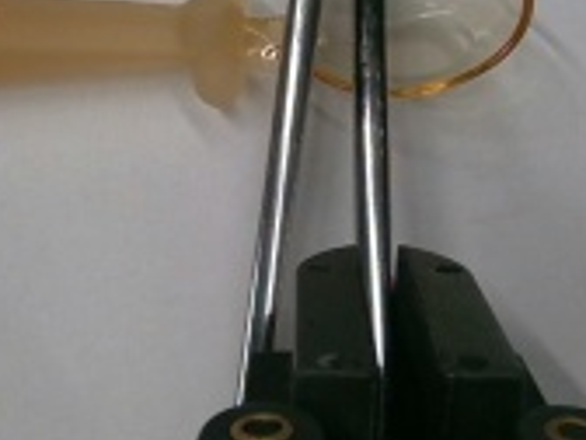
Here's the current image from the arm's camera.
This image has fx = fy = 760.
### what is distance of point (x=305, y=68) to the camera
The camera is 137 millimetres from point (x=305, y=68).

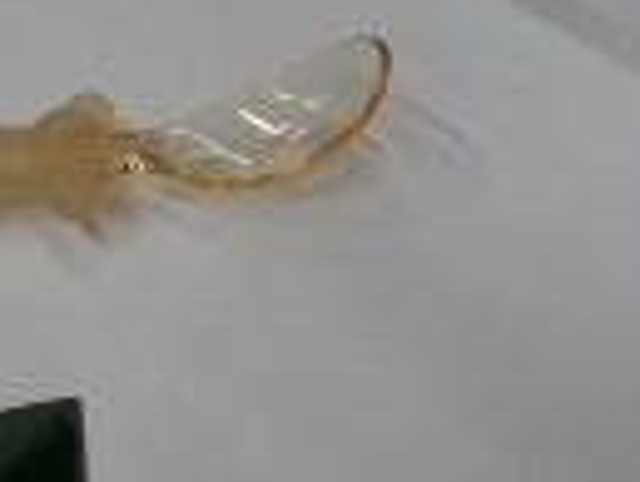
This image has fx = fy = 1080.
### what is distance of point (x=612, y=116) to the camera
The camera is 184 millimetres from point (x=612, y=116).

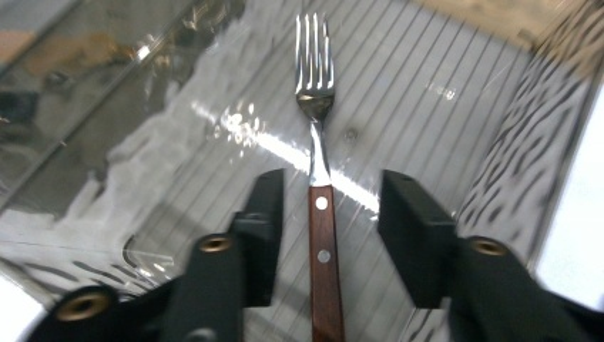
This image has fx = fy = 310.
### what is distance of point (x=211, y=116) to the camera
The camera is 196 millimetres from point (x=211, y=116).

